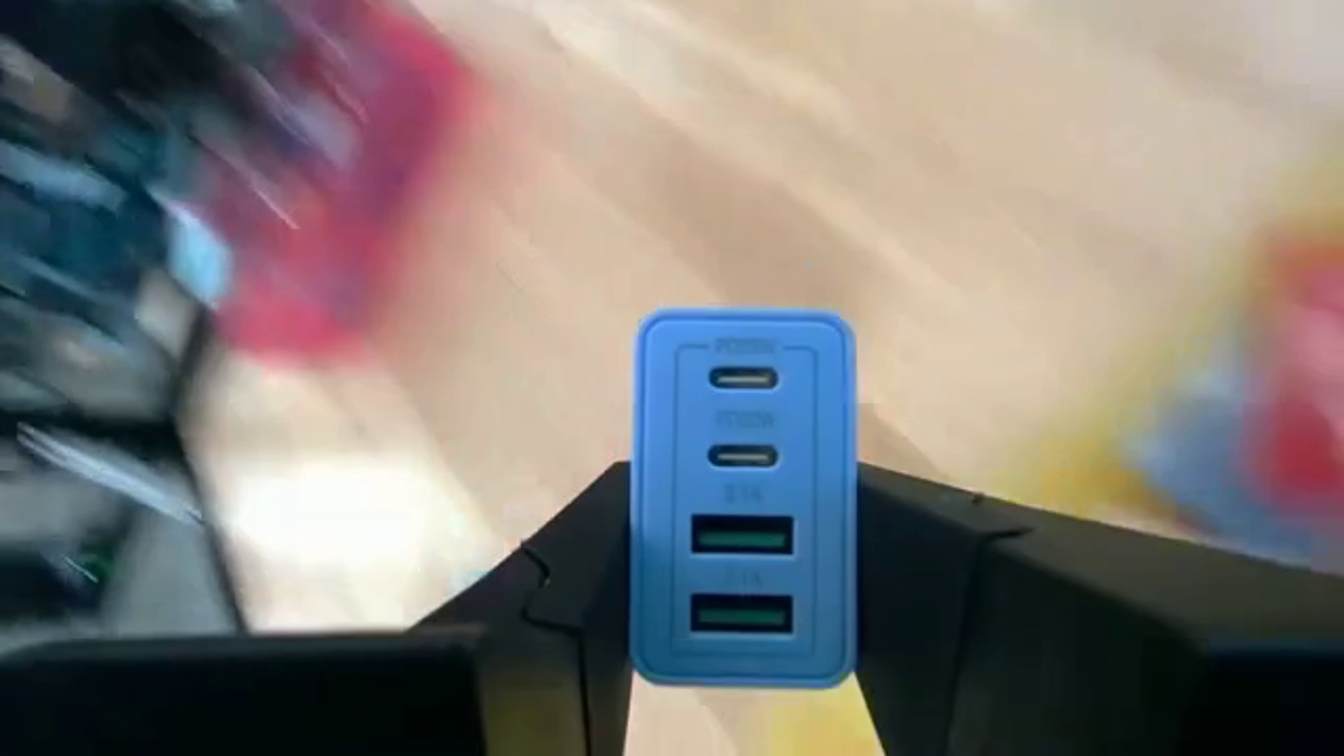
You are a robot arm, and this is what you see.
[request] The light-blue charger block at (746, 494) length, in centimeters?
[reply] 4.5 cm
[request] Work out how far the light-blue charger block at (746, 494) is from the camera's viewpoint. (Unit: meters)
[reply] 0.082 m
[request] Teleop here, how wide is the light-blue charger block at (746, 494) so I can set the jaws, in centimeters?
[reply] 2.7 cm
